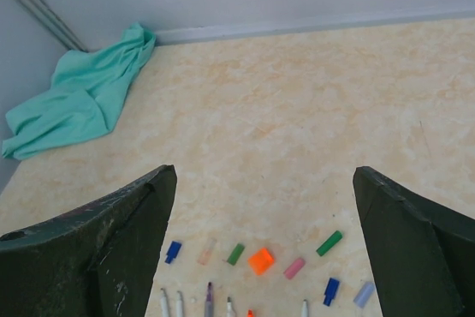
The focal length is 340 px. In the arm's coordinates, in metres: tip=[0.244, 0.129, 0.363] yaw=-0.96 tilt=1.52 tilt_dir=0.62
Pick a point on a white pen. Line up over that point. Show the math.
White pen: at (180, 300)
Where the gripper would land: (344, 306)
Error right in the picture ≈ -0.230 m
Error up in the picture ≈ 0.017 m
Picture right, in the arm's axes = (cos(yaw), sin(yaw)) = (cos(-0.96), sin(-0.96)) = (0.574, -0.819)
Picture up, in the arm's axes = (-sin(yaw), cos(yaw)) = (0.819, 0.574)
Move = error right · picture right + error up · picture up = -0.230 · (0.574, -0.819) + 0.017 · (0.819, 0.574) = (-0.118, 0.198) m
Target = tip + move = (0.244, 0.129) + (-0.118, 0.198) = (0.126, 0.327) m
Distance to move = √((-0.118)² + 0.198²) = 0.230 m
Lined up to begin with (within 0.02 m)? 0.230 ≥ 0.02, so no
